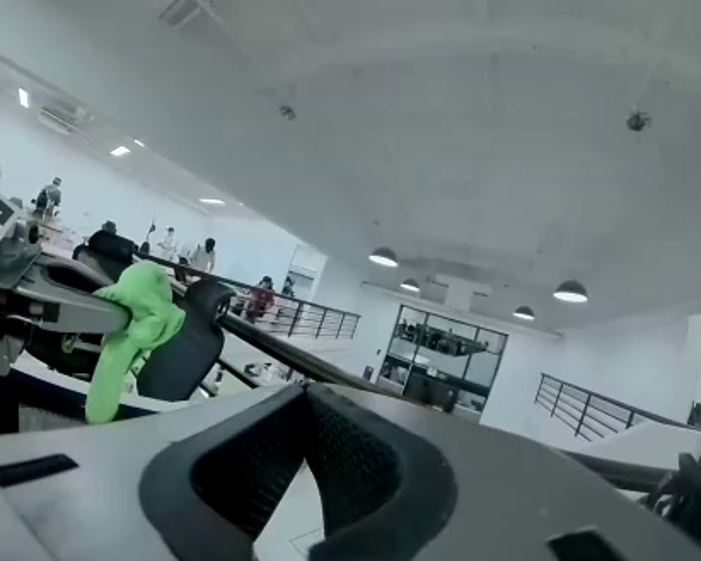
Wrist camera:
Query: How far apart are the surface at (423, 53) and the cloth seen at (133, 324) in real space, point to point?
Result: roughly 292.6 centimeters
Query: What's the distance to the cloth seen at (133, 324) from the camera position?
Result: roughly 18.5 centimeters
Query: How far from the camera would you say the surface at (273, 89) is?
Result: roughly 266.0 centimeters
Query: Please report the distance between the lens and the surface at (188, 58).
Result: roughly 188.7 centimeters
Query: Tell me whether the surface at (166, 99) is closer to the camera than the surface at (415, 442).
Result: no
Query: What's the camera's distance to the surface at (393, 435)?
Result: roughly 7.4 centimeters
